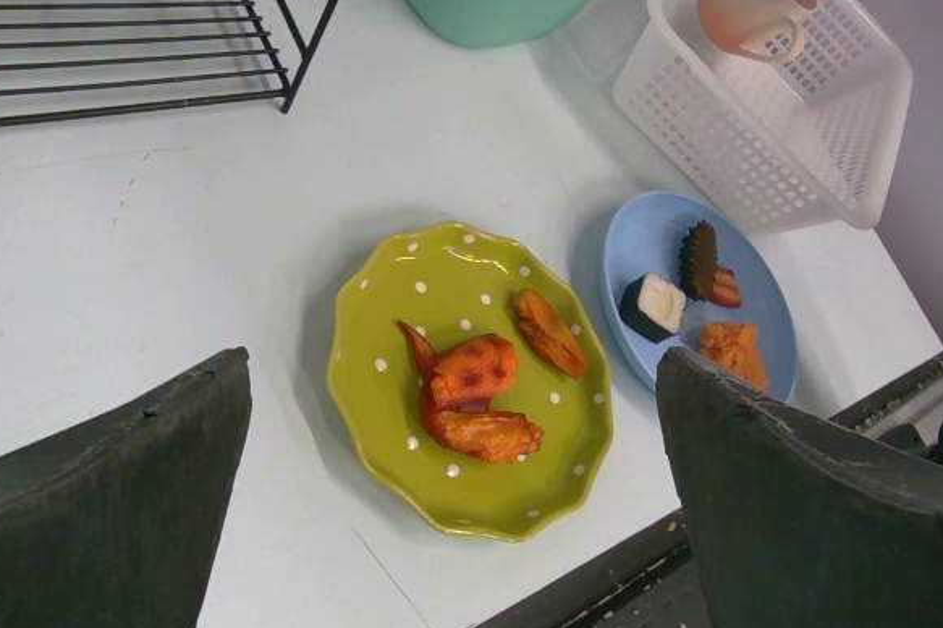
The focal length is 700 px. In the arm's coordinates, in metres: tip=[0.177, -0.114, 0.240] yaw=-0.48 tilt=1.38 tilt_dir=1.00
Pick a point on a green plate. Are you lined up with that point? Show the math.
Green plate: pixel (442, 275)
Going straight down, the gripper lands at: (230, 520)
Error right in the image ~ 0.110 m
Error up in the image ~ 0.157 m
Image right, in the arm's axes = (cos(yaw), sin(yaw)) = (cos(-0.48), sin(-0.48)) = (0.887, -0.462)
Image up, in the arm's axes = (-sin(yaw), cos(yaw)) = (0.462, 0.887)
Move = error right * image right + error up * image up = 0.110 * (0.887, -0.462) + 0.157 * (0.462, 0.887) = (0.170, 0.088) m
New position = tip + move = (0.177, -0.114) + (0.170, 0.088) = (0.347, -0.026) m
Distance to move = sqrt(0.170**2 + 0.088**2) = 0.191 m
Lined up (within 0.02 m)? 0.191 >= 0.02, so no
